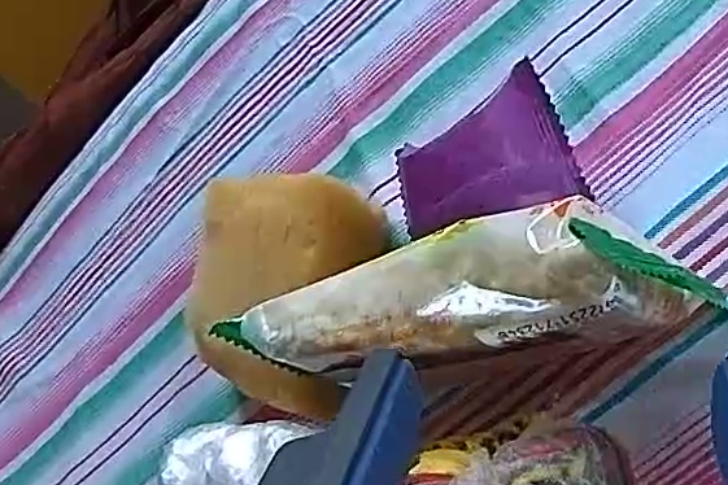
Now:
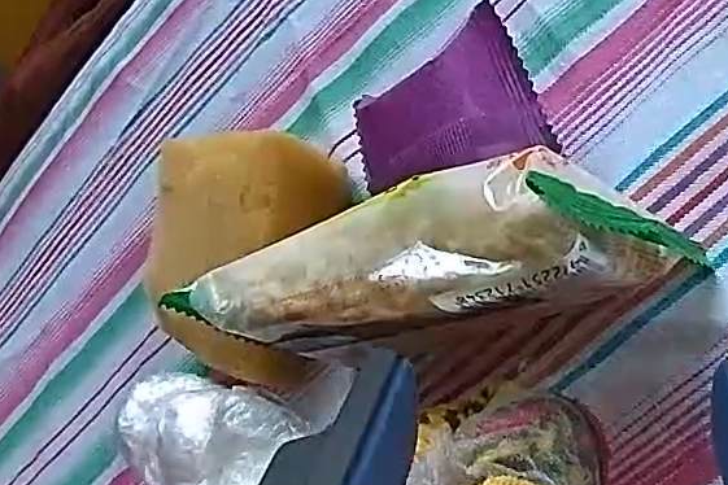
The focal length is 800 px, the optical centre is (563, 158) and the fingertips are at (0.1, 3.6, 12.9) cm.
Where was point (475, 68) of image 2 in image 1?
[515, 121]
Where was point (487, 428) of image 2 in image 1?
[523, 453]
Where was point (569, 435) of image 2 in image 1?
[597, 461]
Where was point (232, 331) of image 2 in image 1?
[281, 360]
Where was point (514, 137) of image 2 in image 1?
[551, 186]
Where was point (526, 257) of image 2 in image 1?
[564, 296]
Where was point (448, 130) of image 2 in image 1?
[489, 179]
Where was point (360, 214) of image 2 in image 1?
[408, 254]
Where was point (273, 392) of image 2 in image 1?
[310, 420]
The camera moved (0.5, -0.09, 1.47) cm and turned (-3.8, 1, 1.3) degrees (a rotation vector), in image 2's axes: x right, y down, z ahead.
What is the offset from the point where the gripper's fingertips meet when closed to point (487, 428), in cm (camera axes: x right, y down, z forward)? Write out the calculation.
In image 1: (523, 453)
Lens distortion: too large to triangulate
Depth by eye ≈ 14.4 cm
Right of the camera ≈ -1.4 cm
Down from the camera ≈ 5.1 cm
From the fingertips = (right, down, depth) - fingertips = (-1.4, 5.1, 14.4) - (0.1, 3.6, 12.9) = (-1.5, 1.5, 1.5) cm
Between the fingers? maybe
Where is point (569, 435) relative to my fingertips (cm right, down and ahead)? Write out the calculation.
In image 1: (597, 461)
Lens distortion: too large to triangulate
Depth by eye ≈ 14.7 cm
Right of the camera ≈ 0.1 cm
Down from the camera ≈ 5.3 cm
From the fingertips = (right, down, depth) - fingertips = (0.1, 5.3, 14.7) - (0.1, 3.6, 12.9) = (0.0, 1.7, 1.8) cm
Between the fingers? no
